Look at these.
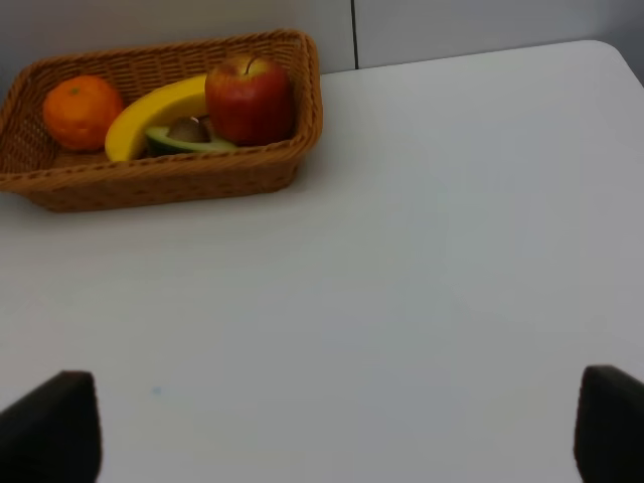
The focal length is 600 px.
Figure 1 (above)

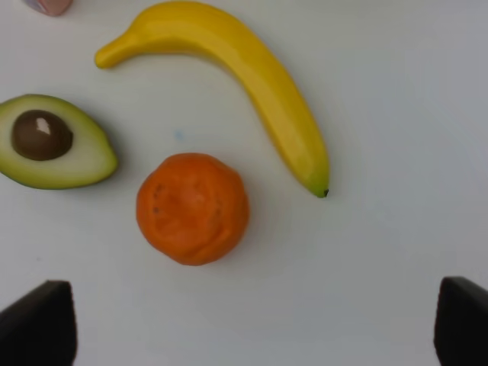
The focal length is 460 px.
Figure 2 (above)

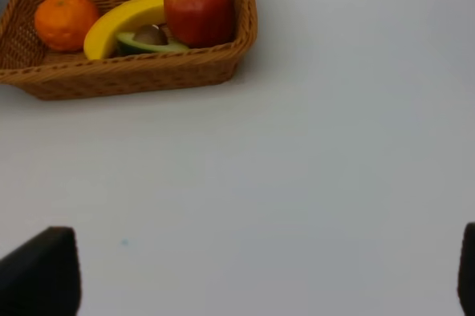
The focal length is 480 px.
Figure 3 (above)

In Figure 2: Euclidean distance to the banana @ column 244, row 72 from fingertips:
225 mm
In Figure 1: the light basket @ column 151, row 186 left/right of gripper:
Left
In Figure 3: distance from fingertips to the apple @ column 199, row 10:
426 mm
